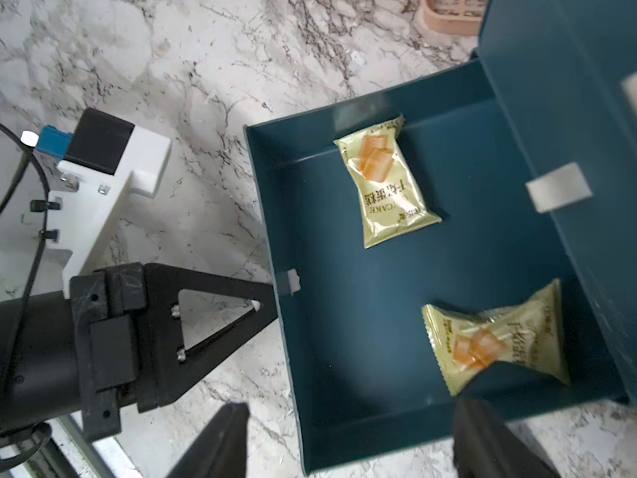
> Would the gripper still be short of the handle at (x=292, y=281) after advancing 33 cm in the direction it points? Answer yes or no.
No.
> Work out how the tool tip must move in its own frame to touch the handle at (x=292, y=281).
32 mm left, 62 mm down and 136 mm forward.
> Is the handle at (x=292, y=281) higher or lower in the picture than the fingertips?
Higher.
